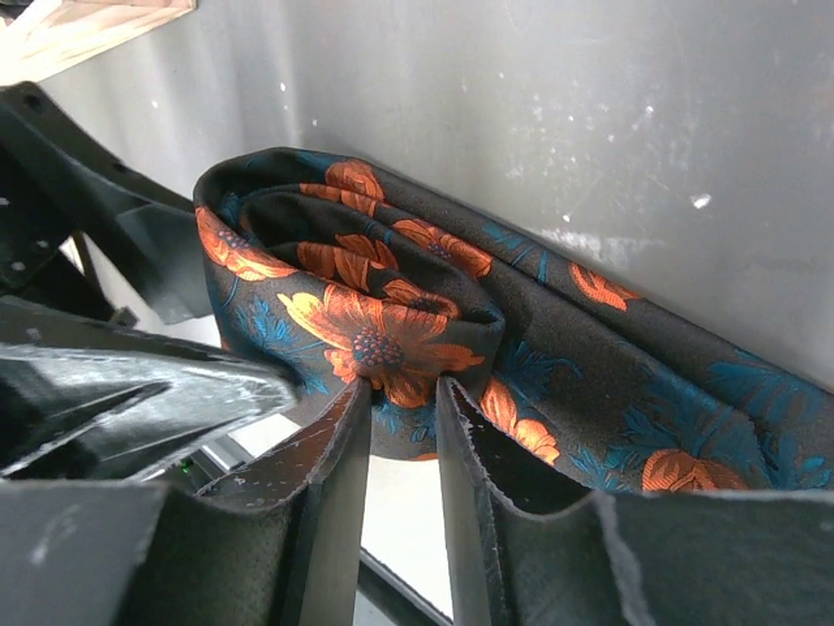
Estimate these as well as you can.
required lateral move for the wooden tray at <56, 33>: left
remaining gripper advance to the wooden tray at <56, 33>: 16.8 centimetres
